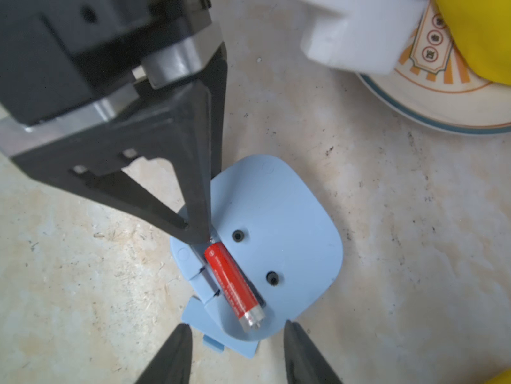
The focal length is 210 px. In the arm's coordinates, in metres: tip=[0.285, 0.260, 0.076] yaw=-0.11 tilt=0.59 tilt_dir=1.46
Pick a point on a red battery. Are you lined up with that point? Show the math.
Red battery: at (232, 283)
Going straight down, the gripper lands at: (240, 307)
Error right in the image: about -0.005 m
Error up in the image: about 0.012 m
Image right, in the arm's axes = (cos(yaw), sin(yaw)) = (cos(-0.11), sin(-0.11)) = (0.994, -0.110)
Image up, in the arm's axes = (-sin(yaw), cos(yaw)) = (0.110, 0.994)
Move = error right * image right + error up * image up = -0.005 * (0.994, -0.110) + 0.012 * (0.110, 0.994) = (-0.004, 0.012) m
Goal = tip + move = (0.285, 0.260) + (-0.004, 0.012) = (0.281, 0.272) m
Length of the move = sqrt((-0.004)^2 + 0.012^2) = 0.013 m
Lined up (within 0.02 m)? 0.013 < 0.02, so yes
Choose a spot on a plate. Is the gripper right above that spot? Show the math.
Plate: at (434, 109)
Going straight down, the gripper lands at: (240, 307)
Error right in the image: about 0.138 m
Error up in the image: about 0.121 m
Image right, in the arm's axes = (cos(yaw), sin(yaw)) = (cos(-0.11), sin(-0.11)) = (0.994, -0.110)
Image up, in the arm's axes = (-sin(yaw), cos(yaw)) = (0.110, 0.994)
Move = error right * image right + error up * image up = 0.138 * (0.994, -0.110) + 0.121 * (0.110, 0.994) = (0.150, 0.105) m
Goal = tip + move = (0.285, 0.260) + (0.150, 0.105) = (0.435, 0.365) m
Length of the move = sqrt(0.150^2 + 0.105^2) = 0.183 m
Lined up (within 0.02 m)? 0.183 >= 0.02, so no
